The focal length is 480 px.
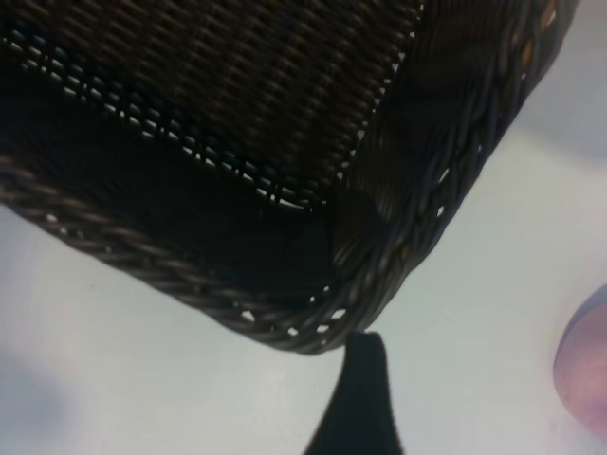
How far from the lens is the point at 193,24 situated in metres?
0.25

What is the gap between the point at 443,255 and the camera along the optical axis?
25.0 cm

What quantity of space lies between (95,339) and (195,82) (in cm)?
15.1

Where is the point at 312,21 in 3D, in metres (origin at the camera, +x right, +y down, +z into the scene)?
(0.003, -0.098, 0.243)

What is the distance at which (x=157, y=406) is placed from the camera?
0.27m

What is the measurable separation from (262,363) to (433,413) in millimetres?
95

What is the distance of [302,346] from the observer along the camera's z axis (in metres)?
0.17

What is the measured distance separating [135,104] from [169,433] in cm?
18.2

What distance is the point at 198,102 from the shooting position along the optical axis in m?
0.25

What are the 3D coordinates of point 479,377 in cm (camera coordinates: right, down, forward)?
(9.0, 8.4, 25.6)

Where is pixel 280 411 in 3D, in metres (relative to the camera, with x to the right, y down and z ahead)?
(-0.014, 0.107, 0.269)

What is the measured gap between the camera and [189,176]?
233mm

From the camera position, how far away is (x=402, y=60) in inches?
9.43

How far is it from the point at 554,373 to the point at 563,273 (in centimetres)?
5.5

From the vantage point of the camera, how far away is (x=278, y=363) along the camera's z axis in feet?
0.87

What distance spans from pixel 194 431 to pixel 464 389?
14.9 centimetres

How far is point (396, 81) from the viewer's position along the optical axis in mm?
238

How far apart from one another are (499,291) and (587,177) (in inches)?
2.72
